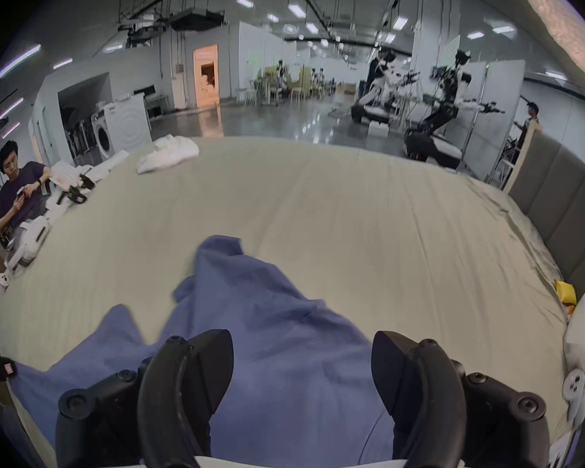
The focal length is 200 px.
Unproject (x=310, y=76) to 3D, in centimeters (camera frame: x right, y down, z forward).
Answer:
(44.6, -464.3, 472.8)

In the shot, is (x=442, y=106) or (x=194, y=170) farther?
(x=442, y=106)

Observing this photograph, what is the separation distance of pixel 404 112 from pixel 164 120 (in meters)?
6.170

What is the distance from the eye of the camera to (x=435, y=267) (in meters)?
0.261

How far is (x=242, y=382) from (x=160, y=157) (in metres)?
0.667

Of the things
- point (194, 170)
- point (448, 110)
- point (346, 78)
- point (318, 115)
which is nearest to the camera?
point (194, 170)

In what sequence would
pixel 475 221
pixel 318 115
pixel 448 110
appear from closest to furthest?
1. pixel 475 221
2. pixel 448 110
3. pixel 318 115

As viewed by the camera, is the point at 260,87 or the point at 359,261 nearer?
the point at 359,261

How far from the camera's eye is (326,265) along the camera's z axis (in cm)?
26.7

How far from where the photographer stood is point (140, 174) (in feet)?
1.709

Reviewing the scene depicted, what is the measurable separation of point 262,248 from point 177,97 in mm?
7500

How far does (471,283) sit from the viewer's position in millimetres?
233

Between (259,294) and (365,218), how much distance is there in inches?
9.02

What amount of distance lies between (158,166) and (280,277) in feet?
1.868

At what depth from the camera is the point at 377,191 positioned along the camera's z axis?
42.0 cm

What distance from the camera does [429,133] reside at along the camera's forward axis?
1.710 m

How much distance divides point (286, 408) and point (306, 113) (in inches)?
178.70

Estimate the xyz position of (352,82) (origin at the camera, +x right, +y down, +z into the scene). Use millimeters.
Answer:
(1651, -4444, 4586)

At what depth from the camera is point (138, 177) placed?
50.6 cm

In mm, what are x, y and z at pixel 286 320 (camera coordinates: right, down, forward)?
(-7, 95, 208)

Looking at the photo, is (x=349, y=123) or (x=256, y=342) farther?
(x=349, y=123)

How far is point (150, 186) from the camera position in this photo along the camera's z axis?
17.62 inches

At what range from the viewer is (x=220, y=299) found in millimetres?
219
